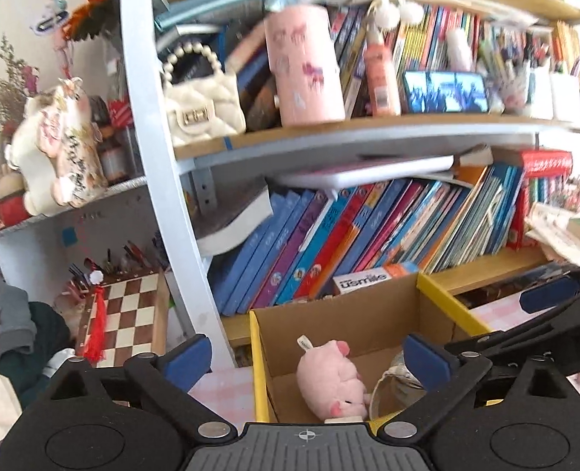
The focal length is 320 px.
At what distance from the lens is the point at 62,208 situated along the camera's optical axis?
0.338 m

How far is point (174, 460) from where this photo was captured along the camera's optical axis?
46mm

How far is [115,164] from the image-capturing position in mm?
448

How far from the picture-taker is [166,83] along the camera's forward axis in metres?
0.375

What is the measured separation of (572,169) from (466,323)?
650 millimetres

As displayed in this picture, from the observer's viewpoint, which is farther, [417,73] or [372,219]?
[372,219]

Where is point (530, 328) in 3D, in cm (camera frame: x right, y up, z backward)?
(10.2, -3.8, -10.2)

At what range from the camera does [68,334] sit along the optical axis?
44.7cm

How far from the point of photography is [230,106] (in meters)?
0.383

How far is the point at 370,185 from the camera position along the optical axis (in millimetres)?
508

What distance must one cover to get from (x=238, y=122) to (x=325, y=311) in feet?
0.892

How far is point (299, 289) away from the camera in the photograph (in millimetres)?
534

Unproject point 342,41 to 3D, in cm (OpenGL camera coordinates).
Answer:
(7.9, 31.3, -43.7)

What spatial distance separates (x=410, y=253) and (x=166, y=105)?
469 millimetres

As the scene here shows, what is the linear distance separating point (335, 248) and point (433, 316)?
0.659 feet

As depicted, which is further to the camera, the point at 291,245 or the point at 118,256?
the point at 118,256

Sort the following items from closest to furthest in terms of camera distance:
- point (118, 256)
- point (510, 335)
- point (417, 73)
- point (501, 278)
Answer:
point (510, 335), point (417, 73), point (501, 278), point (118, 256)

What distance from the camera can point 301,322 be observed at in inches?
16.00

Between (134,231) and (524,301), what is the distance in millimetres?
730

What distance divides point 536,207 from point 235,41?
675mm

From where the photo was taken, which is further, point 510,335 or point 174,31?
point 174,31

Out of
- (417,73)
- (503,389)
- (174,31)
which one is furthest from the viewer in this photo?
(417,73)

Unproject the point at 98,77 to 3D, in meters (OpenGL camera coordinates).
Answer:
(-0.392, 0.329, -0.503)
